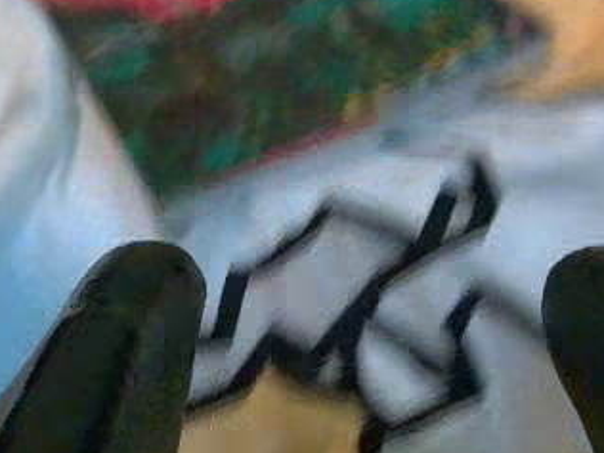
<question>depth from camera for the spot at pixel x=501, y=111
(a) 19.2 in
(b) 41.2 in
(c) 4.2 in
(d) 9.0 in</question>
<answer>d</answer>
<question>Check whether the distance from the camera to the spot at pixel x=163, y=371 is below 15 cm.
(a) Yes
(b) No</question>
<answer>a</answer>
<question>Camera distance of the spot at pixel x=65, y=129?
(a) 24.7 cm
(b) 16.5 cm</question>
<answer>a</answer>
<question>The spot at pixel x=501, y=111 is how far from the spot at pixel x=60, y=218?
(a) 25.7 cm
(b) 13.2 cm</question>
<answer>b</answer>
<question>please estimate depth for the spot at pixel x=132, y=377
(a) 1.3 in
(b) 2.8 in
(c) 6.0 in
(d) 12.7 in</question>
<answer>b</answer>
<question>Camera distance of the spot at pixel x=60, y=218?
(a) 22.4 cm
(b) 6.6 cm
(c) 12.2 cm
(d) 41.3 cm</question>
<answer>a</answer>
